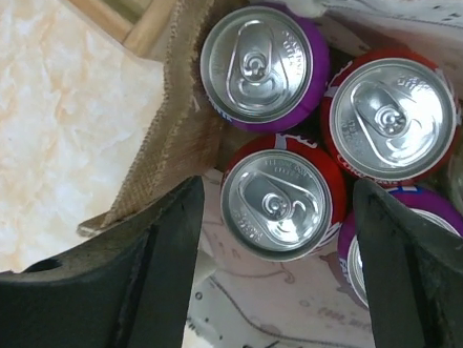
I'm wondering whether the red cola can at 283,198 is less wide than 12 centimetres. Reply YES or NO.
YES
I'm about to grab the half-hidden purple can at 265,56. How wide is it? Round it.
6 centimetres
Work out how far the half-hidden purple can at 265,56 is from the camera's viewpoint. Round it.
19 centimetres
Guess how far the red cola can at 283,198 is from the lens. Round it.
19 centimetres
